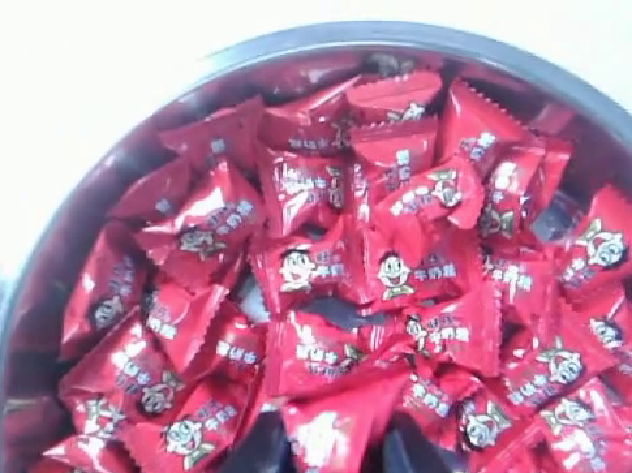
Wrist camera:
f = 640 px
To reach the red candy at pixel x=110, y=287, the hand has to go left.
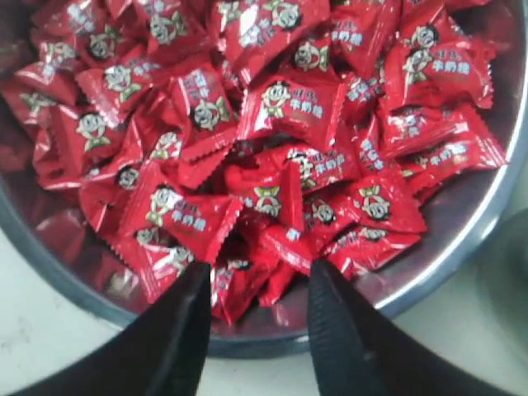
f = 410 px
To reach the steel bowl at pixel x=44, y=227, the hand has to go left.
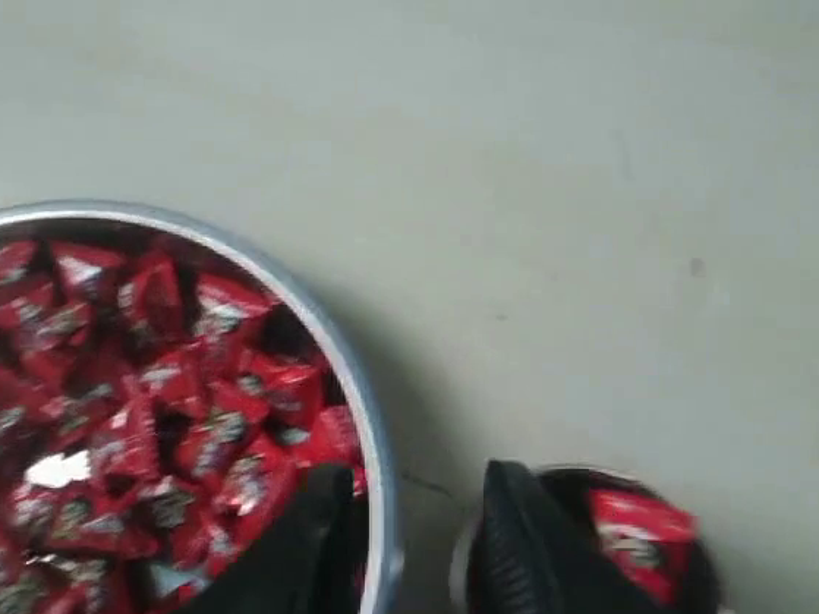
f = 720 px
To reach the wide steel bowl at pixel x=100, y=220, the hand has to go left.
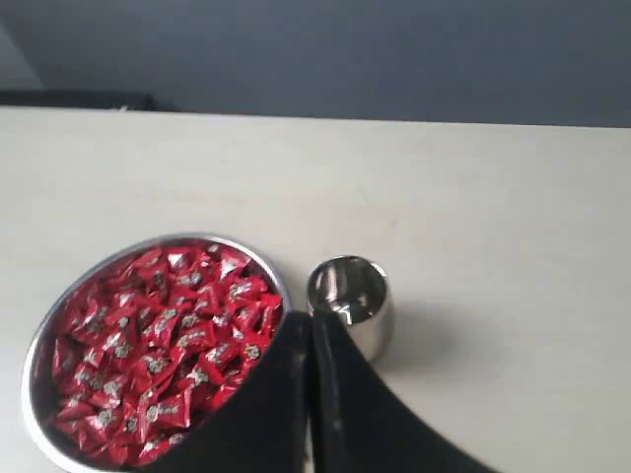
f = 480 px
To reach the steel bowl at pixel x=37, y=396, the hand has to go left.
